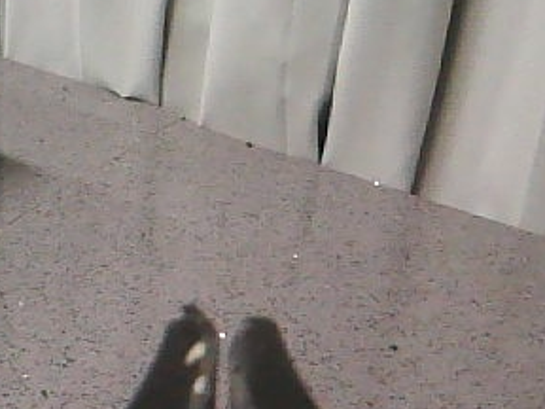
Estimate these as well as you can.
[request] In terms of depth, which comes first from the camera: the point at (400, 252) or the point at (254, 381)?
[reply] point at (254, 381)
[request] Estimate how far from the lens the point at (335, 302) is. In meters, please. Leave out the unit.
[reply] 0.608
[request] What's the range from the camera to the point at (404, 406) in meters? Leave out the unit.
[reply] 0.527
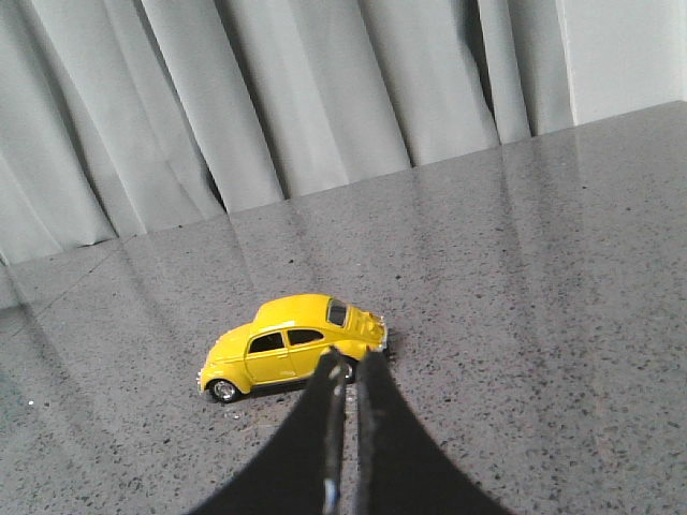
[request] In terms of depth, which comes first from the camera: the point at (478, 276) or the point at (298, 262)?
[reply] point at (478, 276)
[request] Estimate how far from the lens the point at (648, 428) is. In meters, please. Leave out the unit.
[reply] 0.205
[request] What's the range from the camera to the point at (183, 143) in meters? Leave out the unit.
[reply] 0.642
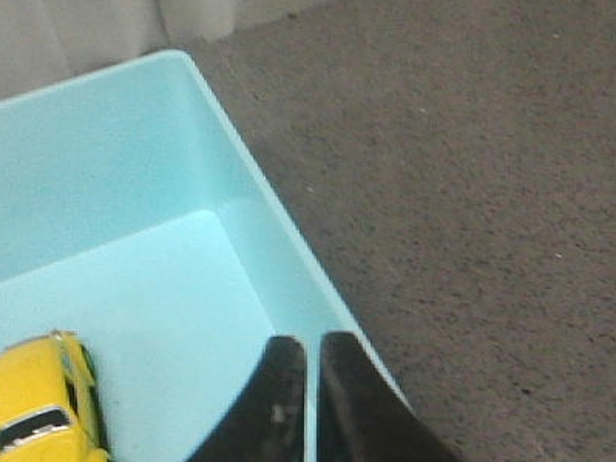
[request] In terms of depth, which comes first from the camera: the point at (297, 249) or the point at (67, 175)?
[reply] point at (297, 249)
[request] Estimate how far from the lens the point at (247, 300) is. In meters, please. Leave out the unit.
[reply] 0.394
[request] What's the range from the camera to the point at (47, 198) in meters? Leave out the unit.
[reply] 0.409
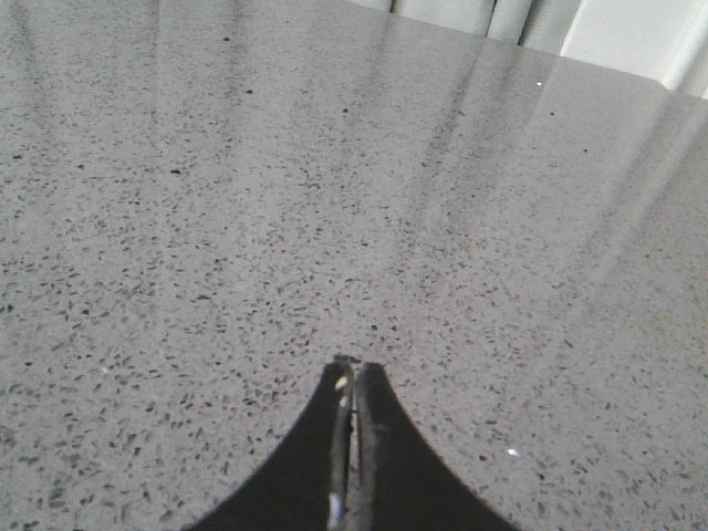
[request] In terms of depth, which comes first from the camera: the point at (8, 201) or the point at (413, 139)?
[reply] point at (8, 201)
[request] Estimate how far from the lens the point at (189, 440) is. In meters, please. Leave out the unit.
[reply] 0.147
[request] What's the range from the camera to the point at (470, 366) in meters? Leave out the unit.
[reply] 0.192
